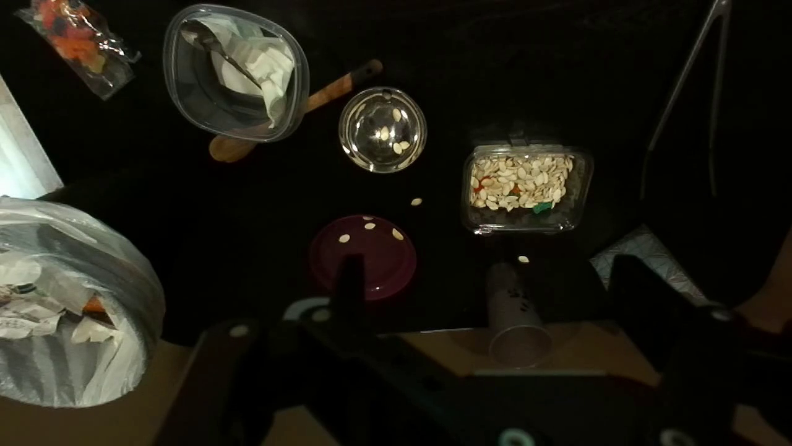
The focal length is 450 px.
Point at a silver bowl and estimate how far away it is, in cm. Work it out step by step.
Position in the image: (365, 137)
Opposite edges: (351, 99), (413, 161)
Size in pixels = √((413 − 351)² + (161 − 99)²) = 88 px
Physical size ≈ 12.2 cm
Distance from the camera = focal length × physical size ÷ size in pixels = 450 × 12.2 ÷ 88 = 62.4 cm
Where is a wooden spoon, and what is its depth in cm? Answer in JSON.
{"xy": [331, 93], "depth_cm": 64.4}
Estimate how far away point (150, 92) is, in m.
0.654
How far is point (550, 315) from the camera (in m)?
0.903
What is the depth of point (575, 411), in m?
0.086
